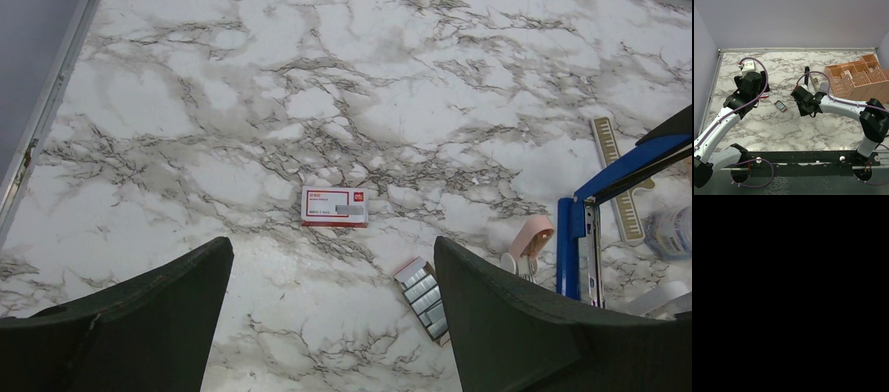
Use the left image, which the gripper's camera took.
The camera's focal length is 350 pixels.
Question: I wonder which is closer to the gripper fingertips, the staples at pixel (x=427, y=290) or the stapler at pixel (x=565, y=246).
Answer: the staples

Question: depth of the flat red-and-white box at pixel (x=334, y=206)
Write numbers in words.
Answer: three hundred fifty-seven millimetres

